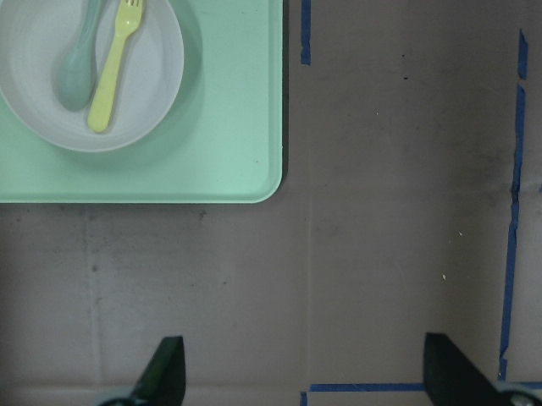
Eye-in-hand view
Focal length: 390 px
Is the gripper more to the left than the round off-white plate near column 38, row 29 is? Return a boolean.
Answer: false
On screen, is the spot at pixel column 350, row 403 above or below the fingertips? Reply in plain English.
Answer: The spot at pixel column 350, row 403 appears below the fingertips in the image.
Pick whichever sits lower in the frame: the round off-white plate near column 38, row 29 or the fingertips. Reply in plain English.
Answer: The fingertips are lower in the frame.
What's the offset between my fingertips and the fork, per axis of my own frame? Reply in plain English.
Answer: Expressed in the hand's own frame, the displacement to the fork is 16.4 cm left, 22.4 cm up and 27.1 cm forward.
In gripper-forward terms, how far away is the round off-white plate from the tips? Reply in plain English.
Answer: To be level with the round off-white plate, the gripper must still advance 27.4 cm.
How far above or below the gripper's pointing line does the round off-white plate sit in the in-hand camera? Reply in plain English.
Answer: In the tool frame, the up-or-down offset from the tool line to the round off-white plate is 21.6 cm up.
